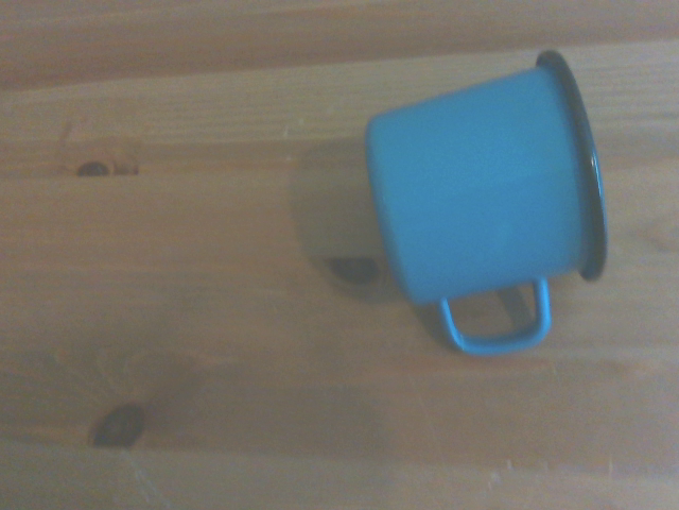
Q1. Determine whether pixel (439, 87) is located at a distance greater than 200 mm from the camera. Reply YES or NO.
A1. YES

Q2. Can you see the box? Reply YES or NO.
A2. NO

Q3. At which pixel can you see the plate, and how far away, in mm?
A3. not found

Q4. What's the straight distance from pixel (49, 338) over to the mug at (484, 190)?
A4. 240 mm

